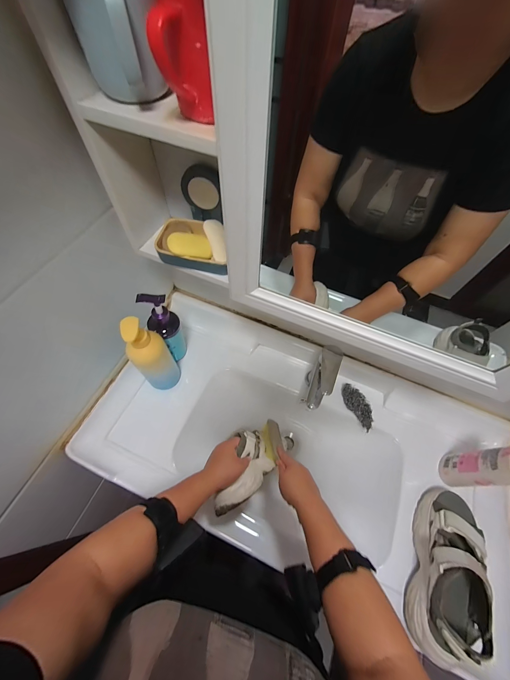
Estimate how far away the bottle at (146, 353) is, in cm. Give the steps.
Edge pixels: (120, 321), (176, 384)
Actual size ≈ 18.0 cm
Apparent size = √((176 − 120)² + (384 − 321)²) = 84 px
Focal length ≈ 260 px
Depth = focal length × actual size ÷ apparent size = 260 × 18.0 ÷ 84 = 55.7 cm
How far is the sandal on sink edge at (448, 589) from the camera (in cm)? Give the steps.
Edge pixels: (448, 490), (448, 670)
Actual size ≈ 31.0 cm
Apparent size = 670 − 490 = 180 px
Depth = focal length × actual size ÷ apparent size = 260 × 31.0 ÷ 180 = 44.8 cm
